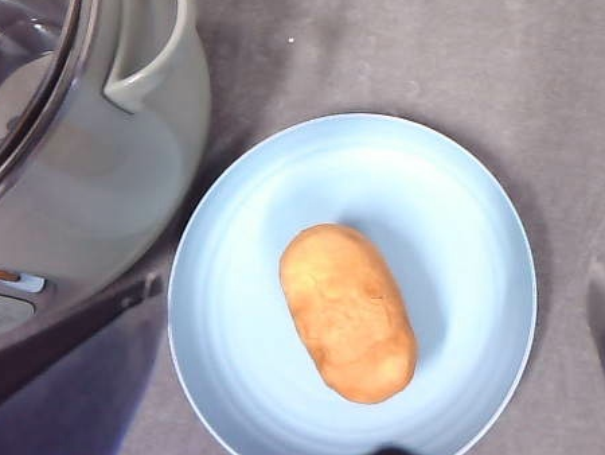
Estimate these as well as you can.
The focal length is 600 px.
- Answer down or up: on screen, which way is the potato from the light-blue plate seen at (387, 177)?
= down
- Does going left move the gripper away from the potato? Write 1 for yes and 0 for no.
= 0
